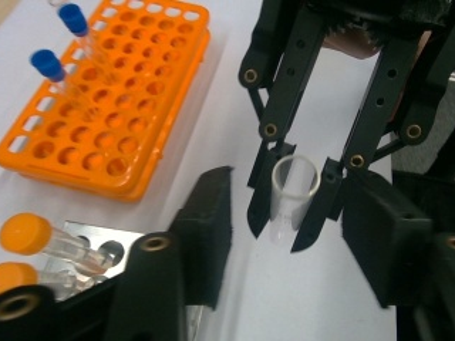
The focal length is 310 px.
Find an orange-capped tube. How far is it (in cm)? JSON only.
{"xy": [29, 237], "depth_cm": 15.7}
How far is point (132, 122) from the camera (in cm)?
28.6
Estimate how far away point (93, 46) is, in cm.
25.5
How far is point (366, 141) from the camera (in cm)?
12.1
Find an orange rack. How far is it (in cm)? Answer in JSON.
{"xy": [95, 155], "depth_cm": 26.9}
